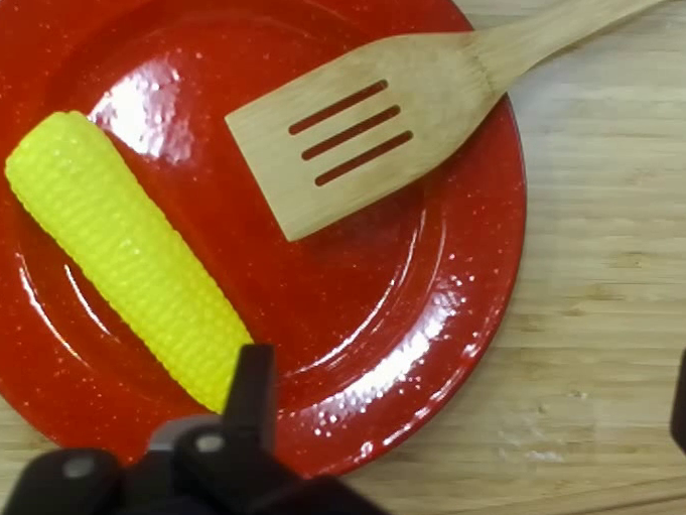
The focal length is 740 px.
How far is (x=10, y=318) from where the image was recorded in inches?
12.53

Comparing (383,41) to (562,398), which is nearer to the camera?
(383,41)

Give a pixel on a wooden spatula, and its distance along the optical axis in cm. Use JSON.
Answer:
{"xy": [444, 97], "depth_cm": 30.7}

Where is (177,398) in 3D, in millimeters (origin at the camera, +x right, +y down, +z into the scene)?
(-75, 64, 331)

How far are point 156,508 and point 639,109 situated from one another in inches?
11.95

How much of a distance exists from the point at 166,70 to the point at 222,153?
0.142 ft

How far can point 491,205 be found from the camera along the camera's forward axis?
323 mm

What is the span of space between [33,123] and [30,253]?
0.183 ft

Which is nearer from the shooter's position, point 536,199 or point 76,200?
point 76,200

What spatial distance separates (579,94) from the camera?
13.40 inches

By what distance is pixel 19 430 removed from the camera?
1.107ft

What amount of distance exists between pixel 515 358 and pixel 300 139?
0.14m

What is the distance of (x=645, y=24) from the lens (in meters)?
0.34

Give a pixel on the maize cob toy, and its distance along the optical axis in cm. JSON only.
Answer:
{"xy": [132, 263], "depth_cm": 29.5}

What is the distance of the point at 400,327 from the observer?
335mm

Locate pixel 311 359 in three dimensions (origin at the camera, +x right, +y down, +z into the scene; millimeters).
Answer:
(-14, 47, 339)

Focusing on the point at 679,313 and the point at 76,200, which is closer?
the point at 76,200

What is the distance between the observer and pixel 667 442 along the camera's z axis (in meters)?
0.35

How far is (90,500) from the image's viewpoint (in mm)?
99
